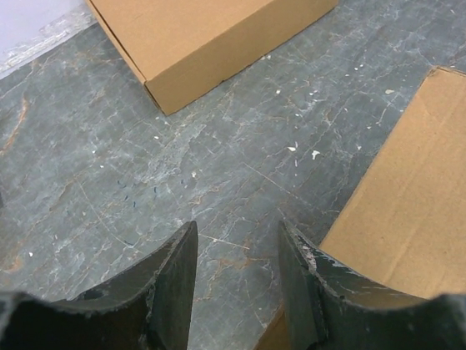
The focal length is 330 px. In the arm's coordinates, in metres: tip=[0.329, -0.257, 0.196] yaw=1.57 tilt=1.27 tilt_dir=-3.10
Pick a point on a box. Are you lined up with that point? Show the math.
Box: at (184, 38)
Where the gripper would land if it went straight down: (262, 276)
Error right in the image ≈ -0.068 m
Error up in the image ≈ 0.238 m
Image right, in the arm's axes = (cos(yaw), sin(yaw)) = (cos(1.57), sin(1.57)) = (0.001, 1.000)
Image up, in the arm's axes = (-sin(yaw), cos(yaw)) = (-1.000, 0.001)
Move = error right × image right + error up × image up = -0.068 × (0.001, 1.000) + 0.238 × (-1.000, 0.001) = (-0.238, -0.068) m
New position = tip + move = (0.329, -0.257) + (-0.238, -0.068) = (0.091, -0.325) m
Length of the move = √((-0.238)² + (-0.068)²) = 0.248 m
Lined up (within 0.02 m)? 0.248 ≥ 0.02, so no
